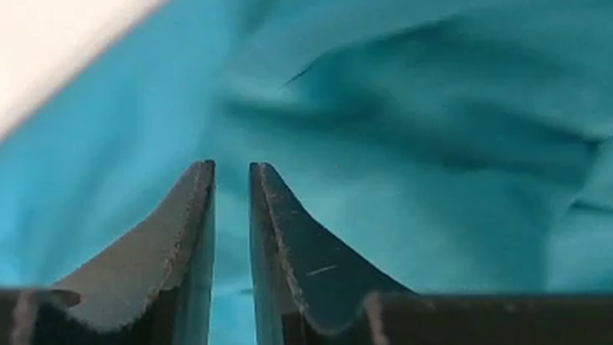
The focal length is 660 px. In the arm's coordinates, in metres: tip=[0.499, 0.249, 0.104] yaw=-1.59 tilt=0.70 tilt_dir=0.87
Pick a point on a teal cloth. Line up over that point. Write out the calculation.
Teal cloth: at (486, 44)
Spot straight below the gripper: (361, 56)
Error right in the image ≈ 0.037 m
Error up in the image ≈ 0.012 m
Image right, in the arm's axes = (cos(yaw), sin(yaw)) = (cos(-1.59), sin(-1.59)) = (-0.019, -1.000)
Image up, in the arm's axes = (-sin(yaw), cos(yaw)) = (1.000, -0.019)
Move = error right · image right + error up · image up = 0.037 · (-0.019, -1.000) + 0.012 · (1.000, -0.019) = (0.011, -0.037) m
Goal = tip + move = (0.499, 0.249) + (0.011, -0.037) = (0.510, 0.212) m
Distance to move = √(0.011² + (-0.037)²) = 0.039 m
Lined up to begin with (within 0.02 m)? 0.039 ≥ 0.02, so no
